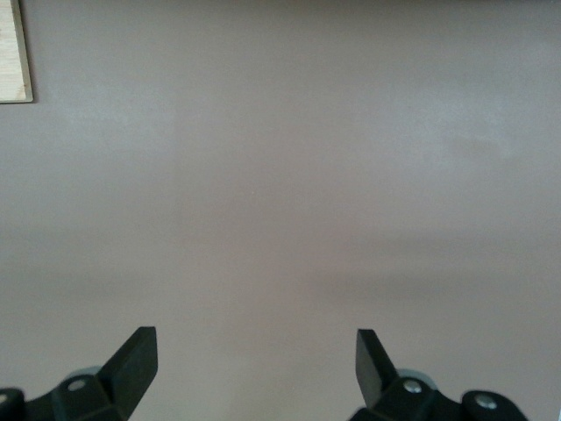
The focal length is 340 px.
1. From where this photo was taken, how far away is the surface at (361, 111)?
About 555 mm.
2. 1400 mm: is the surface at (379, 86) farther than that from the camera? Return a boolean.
False
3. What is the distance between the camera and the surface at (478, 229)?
About 597 mm.
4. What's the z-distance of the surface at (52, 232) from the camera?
About 561 mm.
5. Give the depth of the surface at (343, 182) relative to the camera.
About 572 mm.
